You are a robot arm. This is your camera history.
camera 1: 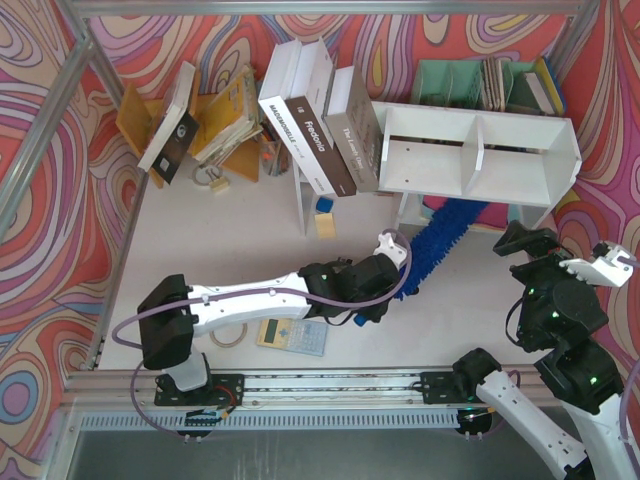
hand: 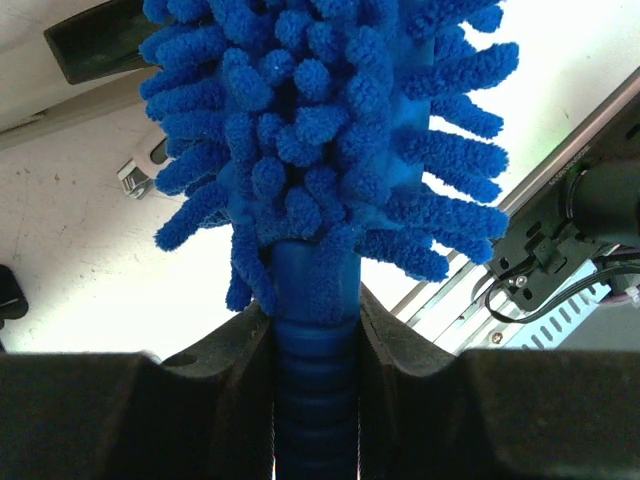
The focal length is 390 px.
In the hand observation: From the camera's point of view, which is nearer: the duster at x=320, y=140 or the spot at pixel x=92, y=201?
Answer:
The duster at x=320, y=140
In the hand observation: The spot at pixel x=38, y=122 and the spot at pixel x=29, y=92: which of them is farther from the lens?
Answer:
The spot at pixel x=38, y=122
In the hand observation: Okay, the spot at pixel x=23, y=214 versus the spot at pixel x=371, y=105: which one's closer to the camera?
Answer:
The spot at pixel x=371, y=105
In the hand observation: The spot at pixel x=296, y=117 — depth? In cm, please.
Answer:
8.5 cm
